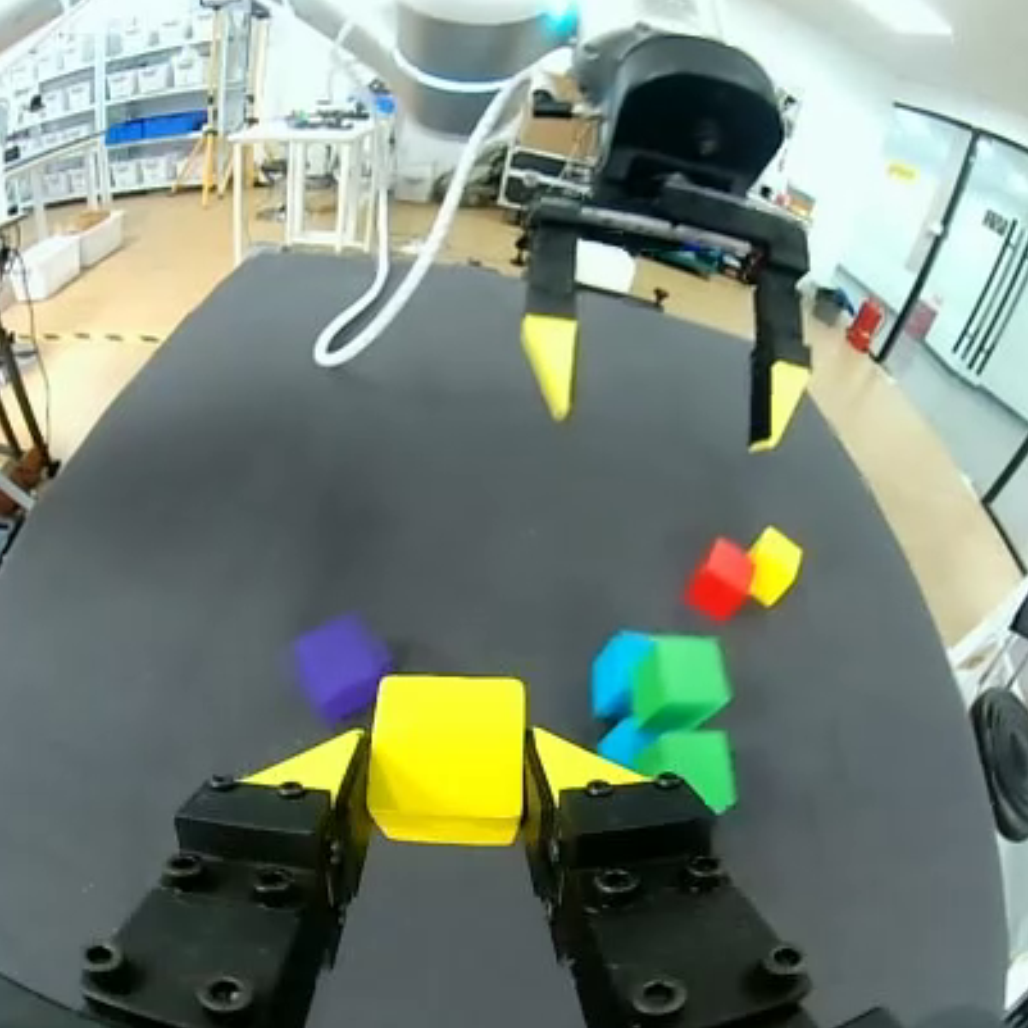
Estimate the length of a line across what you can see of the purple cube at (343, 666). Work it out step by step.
Physical span ≈ 3.8 cm
Edge pixels: (303, 687), (386, 646)
Apparent span = √((386 − 303)² + (687 − 646)²) = 93 px
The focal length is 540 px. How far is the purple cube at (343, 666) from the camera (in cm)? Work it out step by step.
Distance from the camera = focal length × physical span ÷ apparent span = 540 × 3.8 ÷ 93 = 22.1 cm
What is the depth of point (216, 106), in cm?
266.9
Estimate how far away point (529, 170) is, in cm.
297.0
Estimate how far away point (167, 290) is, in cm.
200.8
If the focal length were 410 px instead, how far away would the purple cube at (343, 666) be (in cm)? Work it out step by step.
Distance from the camera = focal length × physical span ÷ apparent span = 410 × 3.8 ÷ 93 = 16.8 cm
